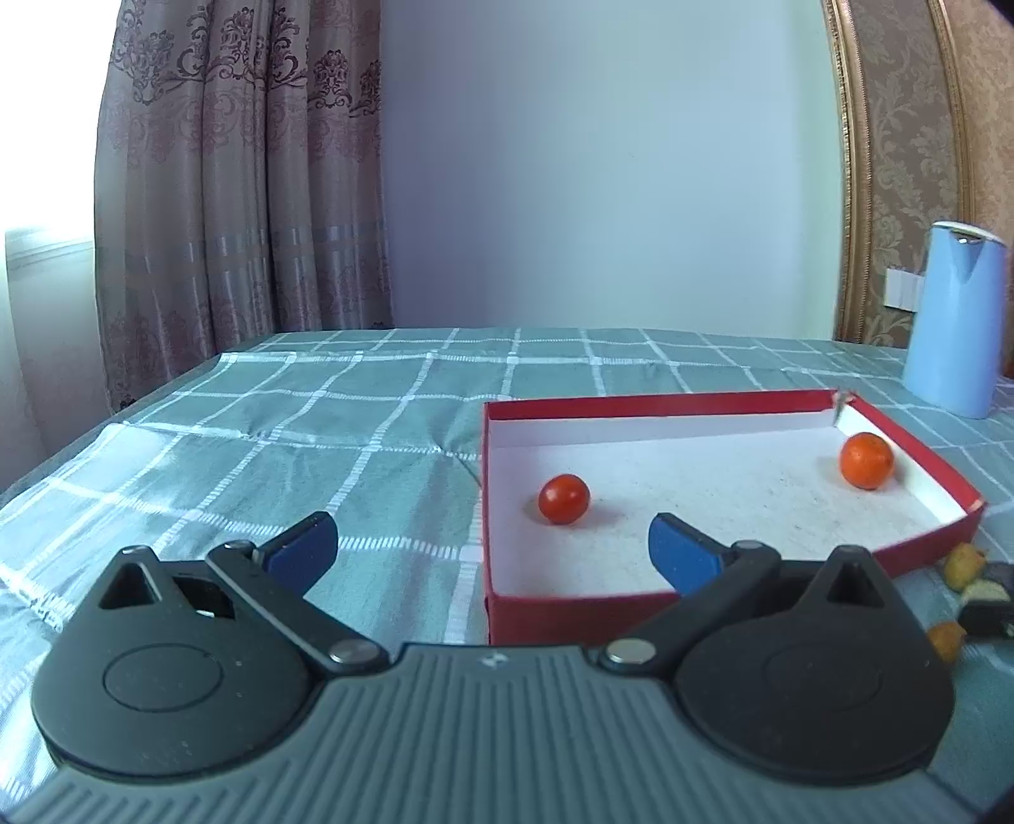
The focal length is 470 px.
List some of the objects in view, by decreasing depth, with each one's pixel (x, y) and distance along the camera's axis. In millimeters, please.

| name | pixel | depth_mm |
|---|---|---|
| patterned curtain | [237, 191] | 759 |
| red and white box | [760, 466] | 300 |
| orange fruit | [866, 461] | 250 |
| red tomato | [564, 498] | 249 |

